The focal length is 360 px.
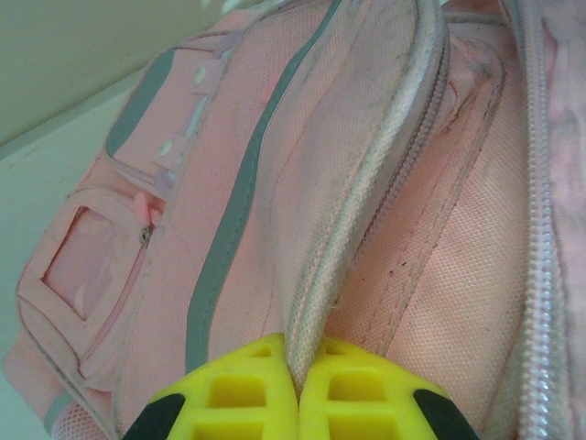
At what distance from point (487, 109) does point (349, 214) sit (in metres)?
0.054

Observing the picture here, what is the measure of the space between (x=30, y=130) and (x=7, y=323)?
0.223 meters

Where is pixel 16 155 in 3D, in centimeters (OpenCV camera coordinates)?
(-32.0, -7.4, 41.2)

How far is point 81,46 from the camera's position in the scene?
1.244 ft

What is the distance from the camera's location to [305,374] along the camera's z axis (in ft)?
0.231

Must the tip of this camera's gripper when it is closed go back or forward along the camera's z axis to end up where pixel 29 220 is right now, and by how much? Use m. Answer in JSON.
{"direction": "forward", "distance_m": 0.283}

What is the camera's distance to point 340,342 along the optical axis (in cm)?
8.4

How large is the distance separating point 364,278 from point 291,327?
0.023 metres

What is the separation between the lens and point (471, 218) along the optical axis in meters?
0.090

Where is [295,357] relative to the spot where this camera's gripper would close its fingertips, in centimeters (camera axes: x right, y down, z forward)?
(-0.1, -0.6, -1.8)

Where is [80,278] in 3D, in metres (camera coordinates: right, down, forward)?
(-0.161, 0.044, 0.269)

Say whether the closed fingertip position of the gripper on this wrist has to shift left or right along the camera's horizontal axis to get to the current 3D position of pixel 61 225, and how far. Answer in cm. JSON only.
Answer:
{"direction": "left", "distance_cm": 18.9}

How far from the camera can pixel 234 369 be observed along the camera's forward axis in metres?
0.073

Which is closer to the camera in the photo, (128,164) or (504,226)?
(504,226)

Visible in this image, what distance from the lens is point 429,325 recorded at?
0.085 metres

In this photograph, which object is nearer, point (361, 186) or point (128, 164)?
point (361, 186)

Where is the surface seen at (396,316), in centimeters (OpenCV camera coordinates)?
(2.5, 2.4, 8.8)

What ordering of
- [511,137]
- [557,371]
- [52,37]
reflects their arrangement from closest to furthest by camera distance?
[557,371] → [511,137] → [52,37]

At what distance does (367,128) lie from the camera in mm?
80

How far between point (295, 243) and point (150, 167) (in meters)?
0.211

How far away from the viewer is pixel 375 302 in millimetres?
89

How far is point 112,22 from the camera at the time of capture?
1.230ft

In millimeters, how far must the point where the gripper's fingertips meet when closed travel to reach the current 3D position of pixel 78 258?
248

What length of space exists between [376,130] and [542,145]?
42mm

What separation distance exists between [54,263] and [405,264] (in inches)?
11.40

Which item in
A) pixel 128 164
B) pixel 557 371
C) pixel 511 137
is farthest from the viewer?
pixel 128 164

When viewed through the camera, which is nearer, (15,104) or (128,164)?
(128,164)
